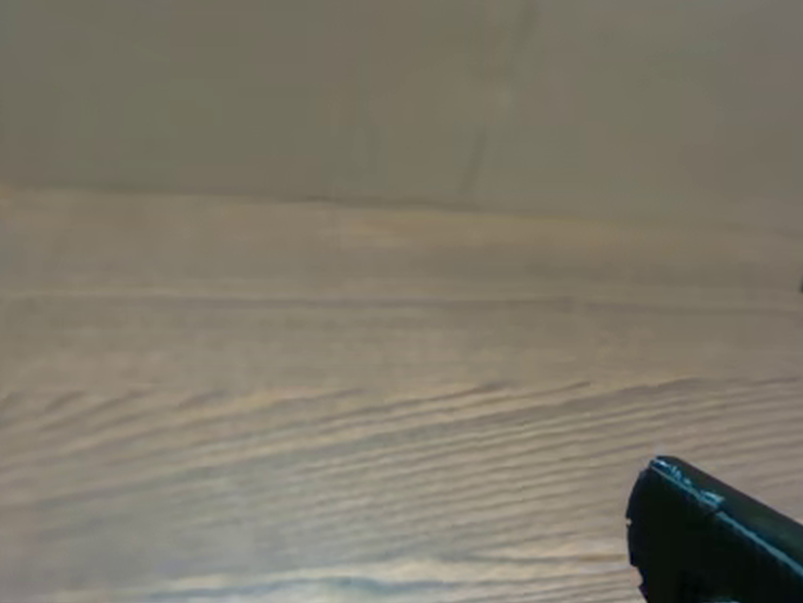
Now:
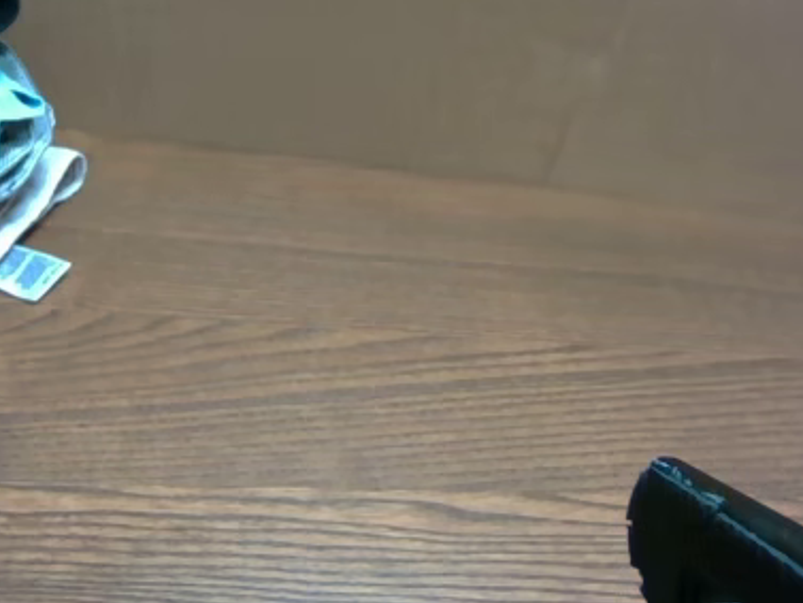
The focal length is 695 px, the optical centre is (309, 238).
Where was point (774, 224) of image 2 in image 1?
[679, 235]
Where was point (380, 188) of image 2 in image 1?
[297, 224]
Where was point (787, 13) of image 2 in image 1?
[680, 37]
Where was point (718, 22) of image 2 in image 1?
[618, 47]
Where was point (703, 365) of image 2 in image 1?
[613, 394]
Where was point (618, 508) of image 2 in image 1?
[533, 562]
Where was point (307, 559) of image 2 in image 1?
out of view
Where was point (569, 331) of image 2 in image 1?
[485, 369]
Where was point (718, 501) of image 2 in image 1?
on the gripper
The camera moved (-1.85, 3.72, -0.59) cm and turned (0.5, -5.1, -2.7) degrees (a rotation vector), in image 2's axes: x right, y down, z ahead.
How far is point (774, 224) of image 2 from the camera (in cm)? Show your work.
Same point in image 1: (679, 235)
Lens distortion: small
Corrected for the turn = (679, 235) rotated by (-0.5, 5.1, 2.7) degrees = (762, 261)
Parallax in y = 261 - 224 = 37 px
Pixels from centre = 261 - 238 = 23 px
Depth = (focal length * move down - pixels from centre * move ahead) / parallax = (695 * 3.72 - 23 * (-0.59)) / 37 = (2585.4 - (-13.57)) / 37 = 2598.97 / 37 = 70.2 cm
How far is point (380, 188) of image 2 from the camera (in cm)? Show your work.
Same point in image 1: (297, 224)
Lens distortion: small
Corrected for the turn = (297, 224) rotated by (-0.5, 5.1, 2.7) degrees = (359, 231)
Parallax in y = 231 - 188 = 43 px
Pixels from centre = 231 - 238 = -7 px
Depth = (focal length * move down - pixels from centre * move ahead) / parallax = (695 * 3.72 - (-7) * (-0.59)) / 43 = (2585.4 - 4.13) / 43 = 2581.27 / 43 = 60.0 cm
